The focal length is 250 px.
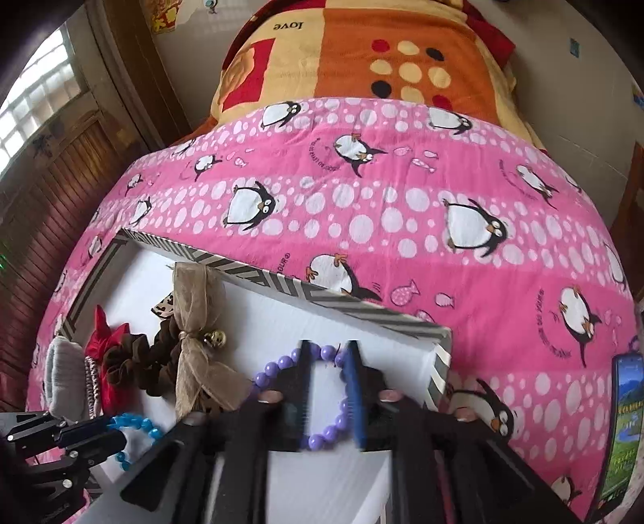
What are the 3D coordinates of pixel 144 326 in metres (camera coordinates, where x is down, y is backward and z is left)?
(0.035, -0.175, 0.159)

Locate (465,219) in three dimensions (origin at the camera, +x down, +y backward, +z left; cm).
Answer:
(-5.1, -16.3, -10.8)

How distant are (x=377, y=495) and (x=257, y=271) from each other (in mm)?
145

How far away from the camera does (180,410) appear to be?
109 millimetres

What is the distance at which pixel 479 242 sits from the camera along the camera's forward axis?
0.15 m

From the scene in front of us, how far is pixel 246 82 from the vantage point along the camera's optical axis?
0.896ft

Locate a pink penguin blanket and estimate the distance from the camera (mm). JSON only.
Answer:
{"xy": [403, 202], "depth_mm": 181}

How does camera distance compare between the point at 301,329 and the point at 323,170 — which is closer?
the point at 301,329

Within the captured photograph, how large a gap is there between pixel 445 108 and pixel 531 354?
0.921 ft

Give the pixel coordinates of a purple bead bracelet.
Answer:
[322, 439]

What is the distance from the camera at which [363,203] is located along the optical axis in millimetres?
189

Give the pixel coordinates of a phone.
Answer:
(622, 423)

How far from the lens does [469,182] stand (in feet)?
0.57

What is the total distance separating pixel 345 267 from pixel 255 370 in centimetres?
9.1

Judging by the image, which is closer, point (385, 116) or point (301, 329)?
point (301, 329)

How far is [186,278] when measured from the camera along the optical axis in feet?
0.50

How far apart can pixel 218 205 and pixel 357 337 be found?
0.599 ft

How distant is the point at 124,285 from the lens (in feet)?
0.68

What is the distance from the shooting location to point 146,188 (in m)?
0.29

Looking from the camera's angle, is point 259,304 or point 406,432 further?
point 259,304
